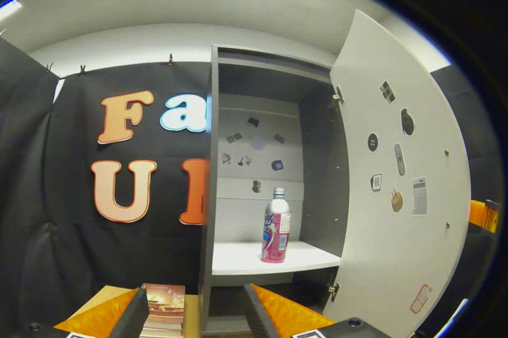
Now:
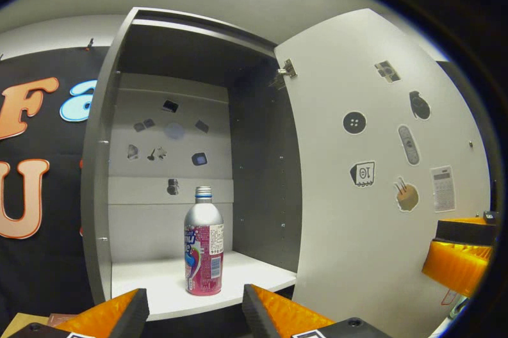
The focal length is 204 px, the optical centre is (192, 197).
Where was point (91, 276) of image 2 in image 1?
[208, 237]
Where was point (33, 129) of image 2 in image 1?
[137, 135]
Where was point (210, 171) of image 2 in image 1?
[286, 175]
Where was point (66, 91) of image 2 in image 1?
[162, 104]
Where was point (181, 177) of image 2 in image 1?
[263, 179]
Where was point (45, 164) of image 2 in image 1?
[153, 164]
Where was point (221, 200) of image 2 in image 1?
[294, 198]
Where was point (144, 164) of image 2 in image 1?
[235, 168]
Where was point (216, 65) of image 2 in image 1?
[286, 88]
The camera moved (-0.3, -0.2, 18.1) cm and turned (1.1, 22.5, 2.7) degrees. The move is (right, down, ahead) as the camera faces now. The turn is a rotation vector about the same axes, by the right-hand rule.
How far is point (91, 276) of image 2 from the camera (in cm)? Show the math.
Same point in image 1: (208, 237)
Lens distortion: too large to triangulate
Estimated depth: about 19.7 cm
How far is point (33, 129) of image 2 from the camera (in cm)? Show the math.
Same point in image 1: (137, 135)
Lens distortion: too large to triangulate
Estimated depth: about 54.4 cm
